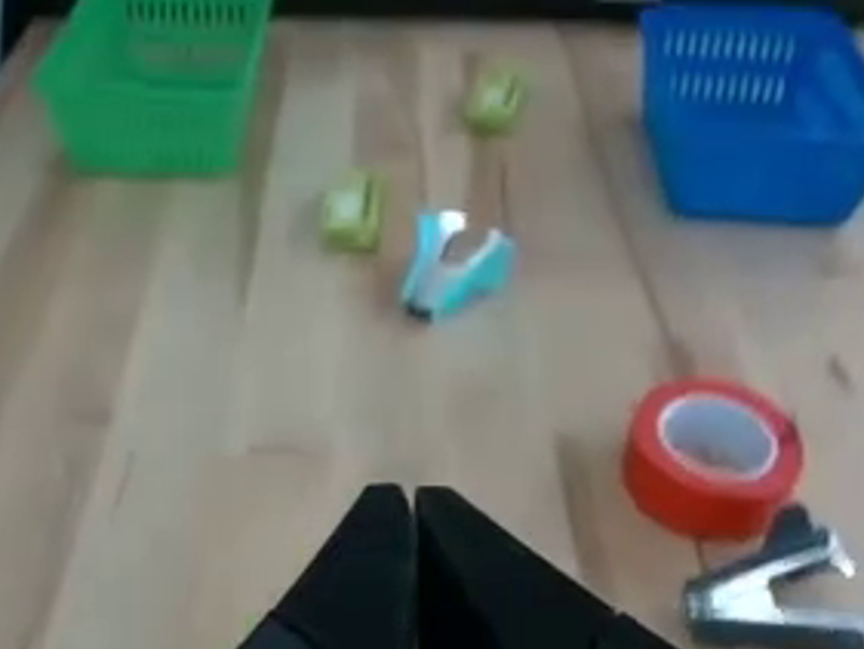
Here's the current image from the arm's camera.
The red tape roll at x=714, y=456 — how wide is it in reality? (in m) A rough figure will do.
approx. 0.06 m
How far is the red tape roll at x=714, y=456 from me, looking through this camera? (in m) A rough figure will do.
approx. 0.37 m
